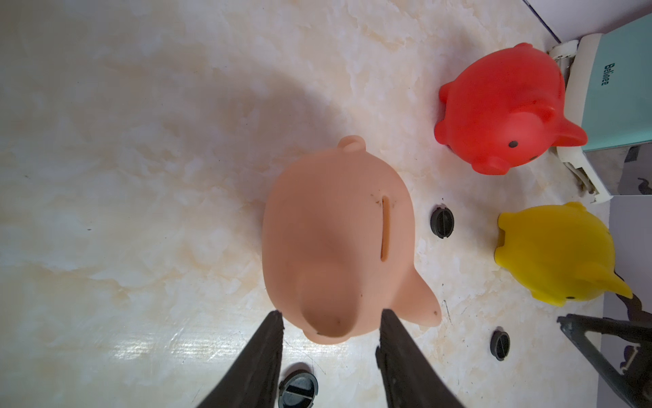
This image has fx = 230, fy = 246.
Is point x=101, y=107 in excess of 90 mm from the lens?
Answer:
Yes
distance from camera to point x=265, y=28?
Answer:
192 mm
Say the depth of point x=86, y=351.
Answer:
143 mm
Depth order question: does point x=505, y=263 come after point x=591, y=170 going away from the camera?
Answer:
No
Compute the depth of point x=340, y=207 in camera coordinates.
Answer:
113 mm
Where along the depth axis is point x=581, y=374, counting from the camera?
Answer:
454 mm
